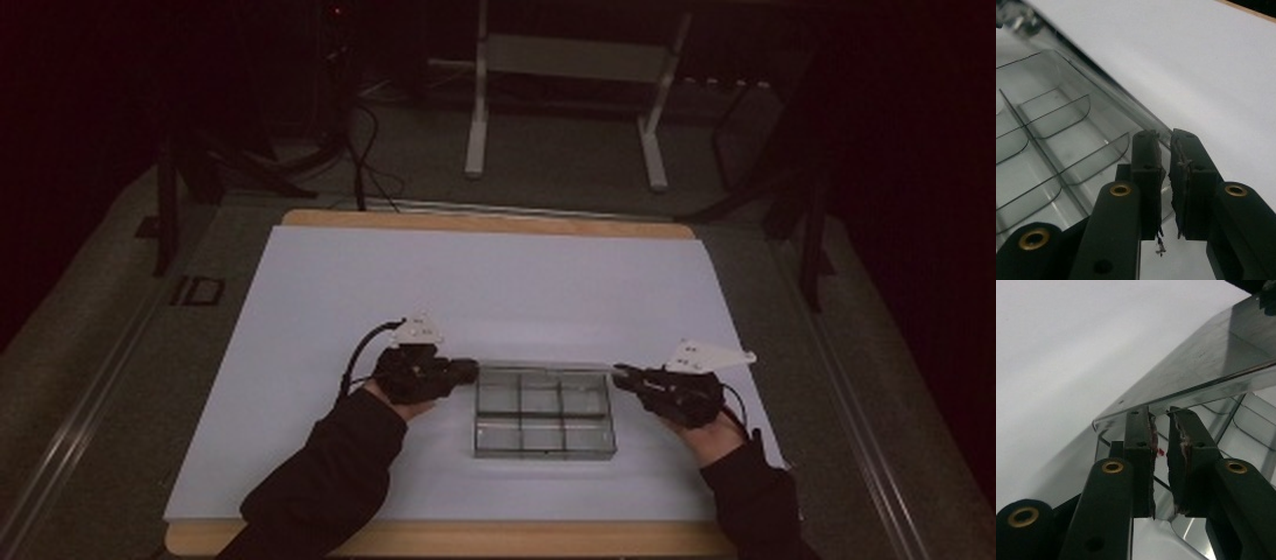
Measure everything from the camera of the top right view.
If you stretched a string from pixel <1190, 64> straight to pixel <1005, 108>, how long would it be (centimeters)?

20.7 centimeters

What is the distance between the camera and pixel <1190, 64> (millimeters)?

299 millimeters

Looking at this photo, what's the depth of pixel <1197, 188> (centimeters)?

7.8 centimeters

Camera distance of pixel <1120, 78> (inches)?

11.1 inches

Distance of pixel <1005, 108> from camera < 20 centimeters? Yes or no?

no

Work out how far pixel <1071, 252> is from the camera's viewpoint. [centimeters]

6.4 centimeters

